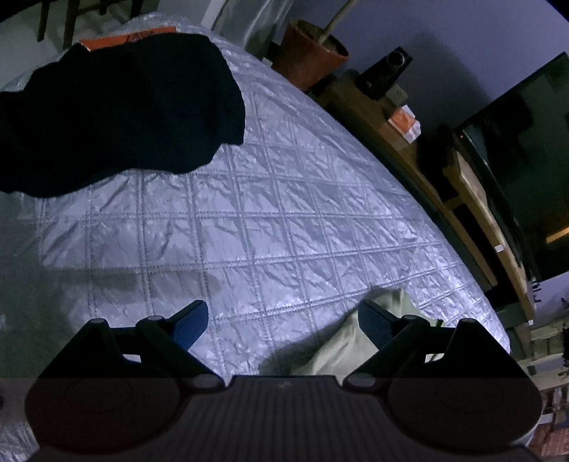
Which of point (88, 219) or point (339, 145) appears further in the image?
point (339, 145)

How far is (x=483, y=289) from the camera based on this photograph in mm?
1045

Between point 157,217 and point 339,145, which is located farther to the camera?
point 339,145

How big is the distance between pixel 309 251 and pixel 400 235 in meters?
0.188

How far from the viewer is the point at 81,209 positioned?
0.609 ft

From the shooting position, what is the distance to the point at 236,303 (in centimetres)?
23.3

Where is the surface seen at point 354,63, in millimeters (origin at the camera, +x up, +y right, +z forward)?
(820, 333, 995)

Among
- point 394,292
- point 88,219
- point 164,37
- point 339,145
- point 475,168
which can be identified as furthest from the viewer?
point 475,168

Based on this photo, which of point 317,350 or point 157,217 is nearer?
point 157,217

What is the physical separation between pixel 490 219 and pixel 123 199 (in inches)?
45.30

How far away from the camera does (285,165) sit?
32.9 centimetres

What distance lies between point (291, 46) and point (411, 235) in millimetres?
726

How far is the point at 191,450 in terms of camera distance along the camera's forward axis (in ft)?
0.119

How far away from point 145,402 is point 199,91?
0.275 metres

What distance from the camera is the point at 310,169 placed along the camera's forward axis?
34.9 cm

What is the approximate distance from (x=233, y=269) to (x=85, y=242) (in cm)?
14.0

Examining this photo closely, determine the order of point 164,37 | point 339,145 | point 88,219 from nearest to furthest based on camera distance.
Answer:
point 88,219, point 164,37, point 339,145

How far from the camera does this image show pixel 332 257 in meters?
0.311

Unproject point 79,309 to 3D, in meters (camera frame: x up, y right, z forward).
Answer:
(-0.054, -0.161, 0.158)

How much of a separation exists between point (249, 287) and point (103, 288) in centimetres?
13.4

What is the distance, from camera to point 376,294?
326 millimetres

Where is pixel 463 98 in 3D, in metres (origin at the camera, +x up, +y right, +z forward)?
(0.650, 0.826, 0.868)

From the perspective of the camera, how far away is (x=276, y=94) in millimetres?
377
